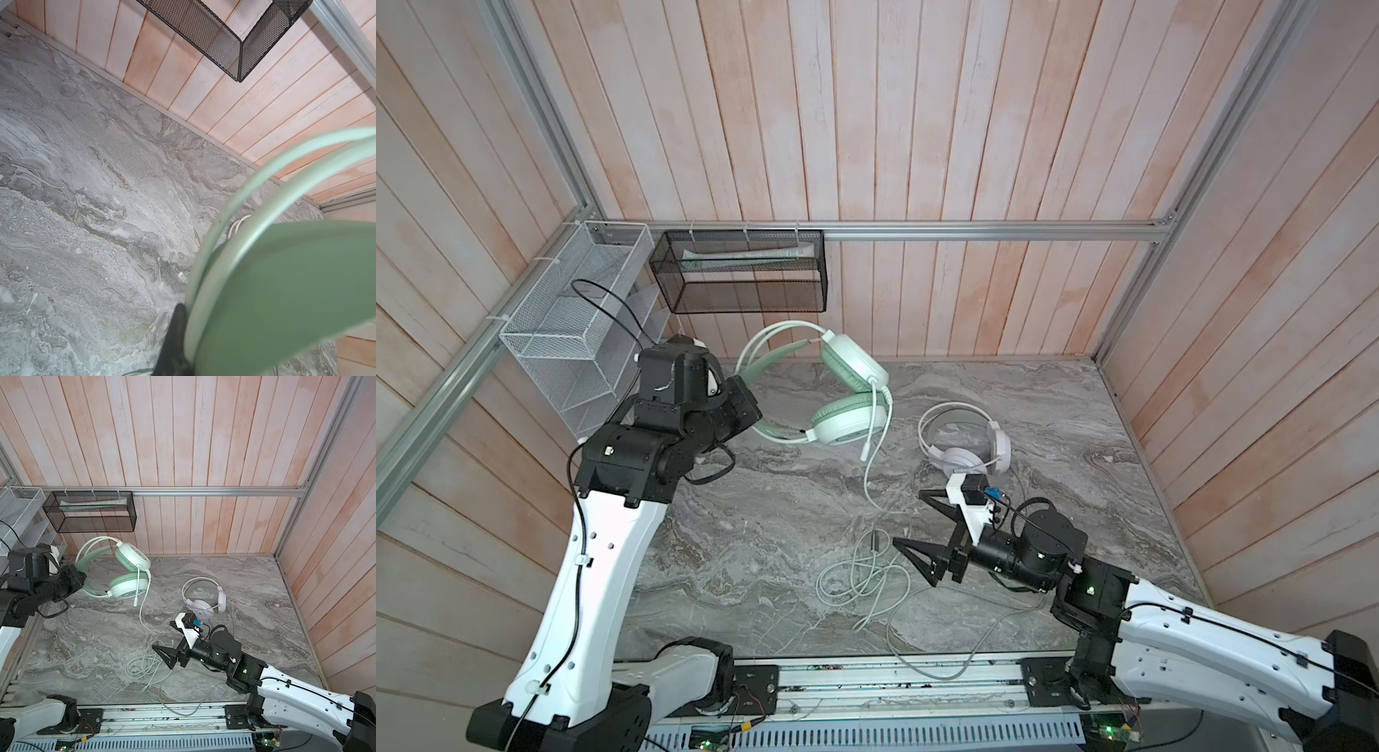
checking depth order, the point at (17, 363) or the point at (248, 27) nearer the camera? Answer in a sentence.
Of the point at (17, 363) and the point at (248, 27), the one in front from the camera's view is the point at (17, 363).
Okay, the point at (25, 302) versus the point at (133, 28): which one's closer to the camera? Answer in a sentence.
Of the point at (25, 302) and the point at (133, 28), nearest the camera position is the point at (25, 302).
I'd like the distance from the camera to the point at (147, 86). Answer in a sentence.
The point at (147, 86) lies at roughly 0.579 m from the camera.
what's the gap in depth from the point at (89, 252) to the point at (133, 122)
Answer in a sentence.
The difference in camera distance, the point at (133, 122) minus the point at (89, 252), is 0.135 m.
